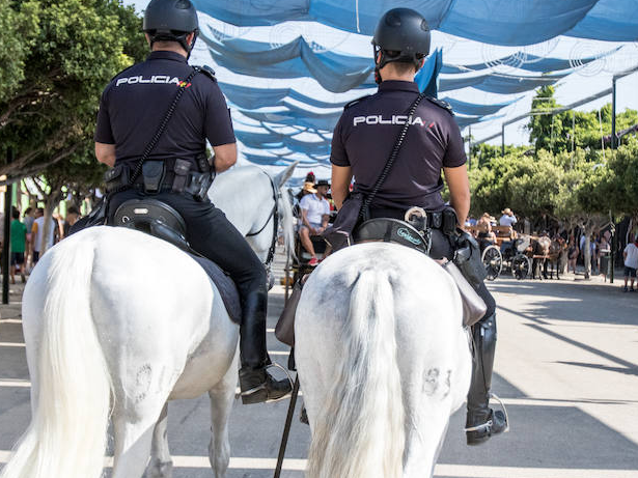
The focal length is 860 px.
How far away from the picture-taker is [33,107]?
1617 centimetres

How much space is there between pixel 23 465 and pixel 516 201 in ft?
153

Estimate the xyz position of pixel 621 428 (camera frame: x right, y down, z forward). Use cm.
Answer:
(271, 170, 763)

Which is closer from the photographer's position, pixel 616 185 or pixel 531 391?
pixel 531 391

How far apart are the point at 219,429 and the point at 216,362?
28.4 inches

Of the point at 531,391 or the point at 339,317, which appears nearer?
the point at 339,317

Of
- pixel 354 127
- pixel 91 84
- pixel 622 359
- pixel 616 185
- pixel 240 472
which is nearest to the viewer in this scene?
pixel 354 127

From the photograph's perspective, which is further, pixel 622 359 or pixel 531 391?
pixel 622 359

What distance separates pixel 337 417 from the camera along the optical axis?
10.1 feet

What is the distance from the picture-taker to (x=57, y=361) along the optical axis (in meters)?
3.33

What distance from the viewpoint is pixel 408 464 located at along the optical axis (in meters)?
3.14

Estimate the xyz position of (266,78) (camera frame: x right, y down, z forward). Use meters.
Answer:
(-1.42, -4.32, 23.24)

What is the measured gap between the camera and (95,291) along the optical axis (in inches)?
136

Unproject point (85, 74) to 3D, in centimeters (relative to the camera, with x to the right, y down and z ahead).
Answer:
(-382, -271, 1432)

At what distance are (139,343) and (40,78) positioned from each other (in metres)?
12.2

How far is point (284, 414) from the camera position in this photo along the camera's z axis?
818 cm

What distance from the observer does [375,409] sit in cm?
304

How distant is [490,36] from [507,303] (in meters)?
7.87

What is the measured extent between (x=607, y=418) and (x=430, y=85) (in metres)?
5.02

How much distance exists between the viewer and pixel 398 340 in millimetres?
3173

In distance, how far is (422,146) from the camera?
3.87 meters

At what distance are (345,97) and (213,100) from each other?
23847 mm

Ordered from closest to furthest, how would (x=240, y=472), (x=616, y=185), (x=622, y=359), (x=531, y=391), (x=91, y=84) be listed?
(x=240, y=472) → (x=531, y=391) → (x=622, y=359) → (x=91, y=84) → (x=616, y=185)
